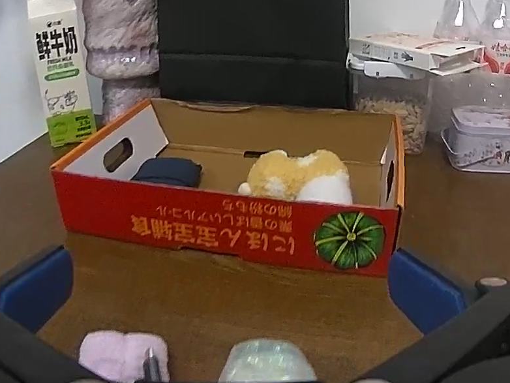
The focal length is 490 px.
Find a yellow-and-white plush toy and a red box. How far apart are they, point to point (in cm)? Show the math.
Yellow-and-white plush toy: at (319, 176), depth ≈ 45.6 cm
Red box: at (98, 199), depth ≈ 44.0 cm
Gap in the image plane ≈ 21.0 cm
Depth gap = 45.6 − 44.0 = 1.6 cm
Distance = √(gap in the image plane² + depth gap²) = √(21.0² + 1.6²) = 21.1 cm
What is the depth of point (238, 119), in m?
0.616
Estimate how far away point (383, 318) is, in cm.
34.3
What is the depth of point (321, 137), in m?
0.591
